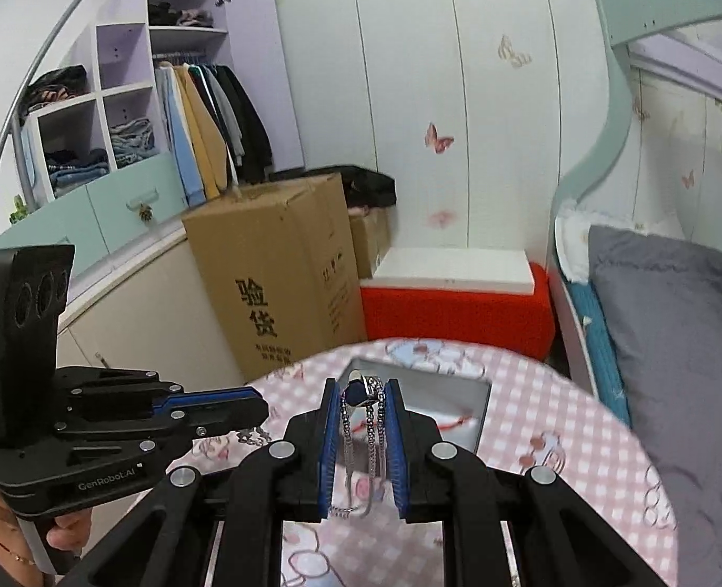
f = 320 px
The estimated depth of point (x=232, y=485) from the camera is 62 mm.
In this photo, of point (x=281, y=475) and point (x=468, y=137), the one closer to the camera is point (x=281, y=475).
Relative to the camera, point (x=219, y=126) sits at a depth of 1051 mm.
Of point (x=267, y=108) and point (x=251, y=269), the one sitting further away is point (x=267, y=108).
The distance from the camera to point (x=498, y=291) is 1139 mm.
